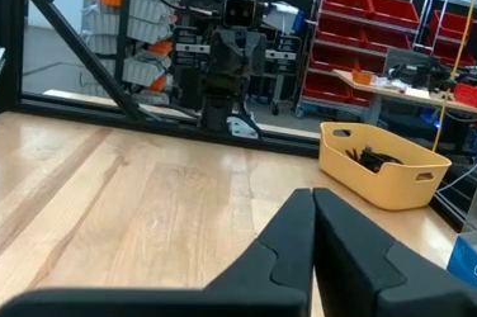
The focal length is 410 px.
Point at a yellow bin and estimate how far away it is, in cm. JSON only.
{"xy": [398, 188], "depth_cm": 58.4}
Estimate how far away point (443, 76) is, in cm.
280.6
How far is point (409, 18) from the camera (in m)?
4.387
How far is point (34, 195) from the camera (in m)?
0.447
